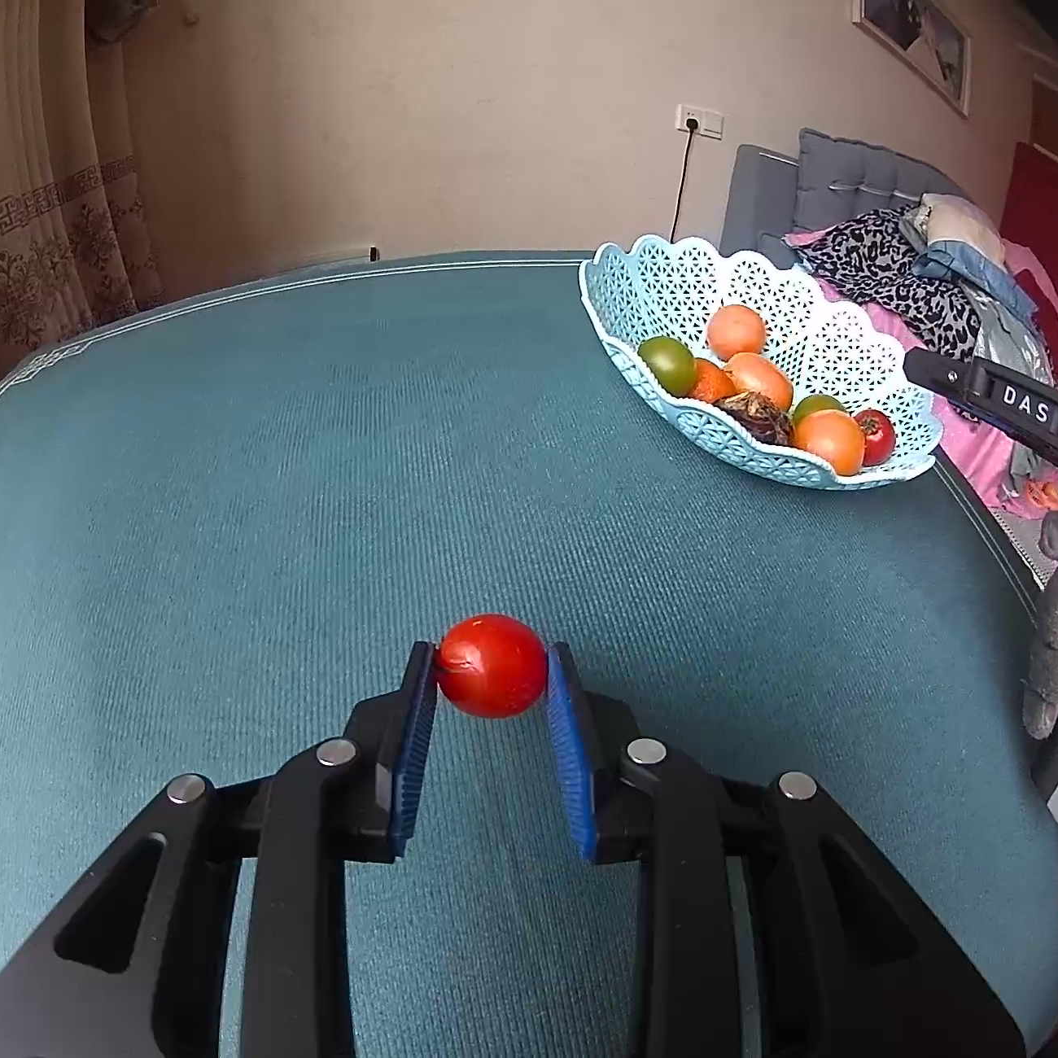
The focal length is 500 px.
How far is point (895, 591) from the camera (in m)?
0.182
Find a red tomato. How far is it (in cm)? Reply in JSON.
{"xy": [490, 655], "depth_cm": 11.5}
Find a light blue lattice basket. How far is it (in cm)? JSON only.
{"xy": [657, 288], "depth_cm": 28.2}
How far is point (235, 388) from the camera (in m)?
0.260
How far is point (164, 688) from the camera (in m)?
0.146
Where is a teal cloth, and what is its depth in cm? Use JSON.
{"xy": [196, 534], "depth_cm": 19.0}
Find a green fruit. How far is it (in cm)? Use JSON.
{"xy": [671, 361], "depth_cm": 19.9}
